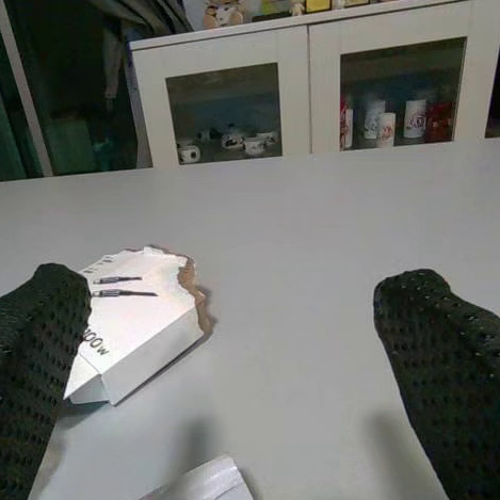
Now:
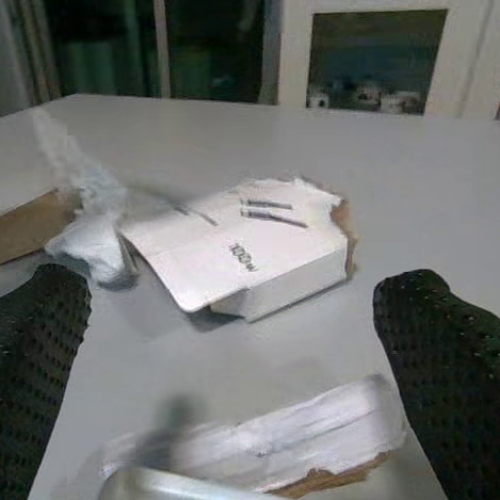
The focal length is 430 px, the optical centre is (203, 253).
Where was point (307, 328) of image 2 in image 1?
[165, 397]
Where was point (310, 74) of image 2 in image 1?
[176, 131]
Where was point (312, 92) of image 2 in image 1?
[184, 145]
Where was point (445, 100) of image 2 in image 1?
[297, 136]
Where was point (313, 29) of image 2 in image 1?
[169, 91]
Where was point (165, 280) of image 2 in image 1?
hidden
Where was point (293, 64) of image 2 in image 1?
[159, 124]
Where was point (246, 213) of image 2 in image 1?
[98, 293]
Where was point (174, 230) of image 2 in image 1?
hidden
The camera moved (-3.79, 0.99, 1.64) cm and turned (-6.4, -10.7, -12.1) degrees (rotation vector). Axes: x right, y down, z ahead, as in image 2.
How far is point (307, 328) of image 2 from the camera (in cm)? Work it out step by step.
Same point in image 1: (165, 397)
Lens distortion: small
Without the rotation = (165, 397) rotated by (6.4, 10.7, 12.1) degrees = (222, 343)
Shift in x = 222 − 307 = -85 px
Pixels from centre = 222 − 203 = 19 px
Depth = (focal length × move right − pixels from centre × move ahead) ÷ shift = (430 × (-3.79) − 19 × 1.64) ÷ (-85) = (-1629.7 − 31.16) ÷ (-85) = -1660.86 ÷ (-85) = 19.5 cm
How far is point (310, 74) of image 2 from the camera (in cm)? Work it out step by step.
Same point in image 1: (176, 131)
Lens distortion: small
Without the rotation = (176, 131) rotated by (6.4, 10.7, 12.1) degrees = (290, 81)
Shift in x = 290 − 310 = -20 px
Pixels from centre = 290 − 203 = 87 px
Depth = (focal length × move right − pixels from centre × move ahead) ÷ shift = (430 × (-3.79) − 87 × 1.64) ÷ (-20) = (-1629.7 − 142.68) ÷ (-20) = -1772.38 ÷ (-20) = 88.6 cm
